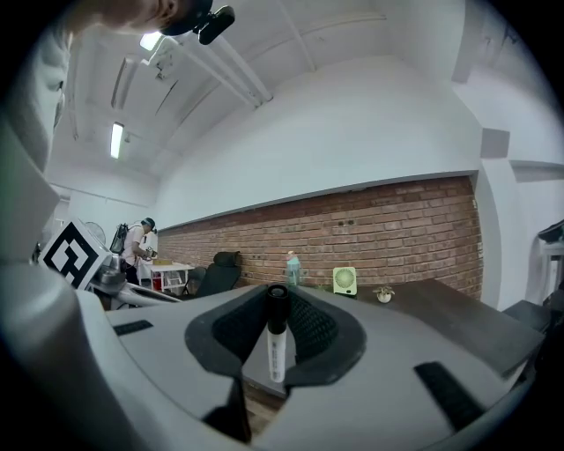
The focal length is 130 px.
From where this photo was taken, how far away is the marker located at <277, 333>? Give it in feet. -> 0.3
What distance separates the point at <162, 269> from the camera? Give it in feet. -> 4.5
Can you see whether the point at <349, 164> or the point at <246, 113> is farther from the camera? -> point at <246, 113>
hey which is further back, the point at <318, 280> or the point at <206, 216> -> point at <206, 216>
